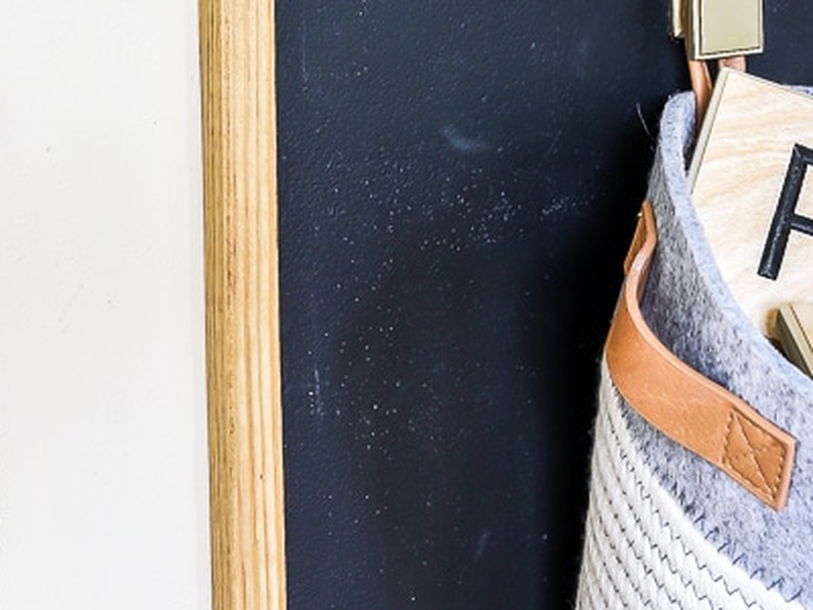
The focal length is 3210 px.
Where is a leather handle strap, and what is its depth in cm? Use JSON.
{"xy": [692, 393], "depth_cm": 104.2}
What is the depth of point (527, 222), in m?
1.165
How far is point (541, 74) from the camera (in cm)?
116.5
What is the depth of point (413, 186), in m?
1.141
